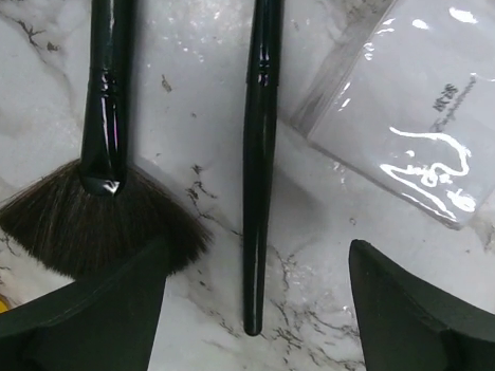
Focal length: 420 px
Side offset from my fingertips to the black fan brush at (104, 96)?
Answer:
Looks like 0.052 metres left.
how much further forward from the gripper tips to the black fan brush at (104, 96)
Answer:
Approx. 0.035 metres.
What is the depth gap between the gripper fingertips and the white packet at (442, 107), along the approach direction only?
Answer:
Still 0.009 metres.
What's the remaining forward stroke to the thin black brush at (257, 139)?
Answer:
0.033 metres forward.
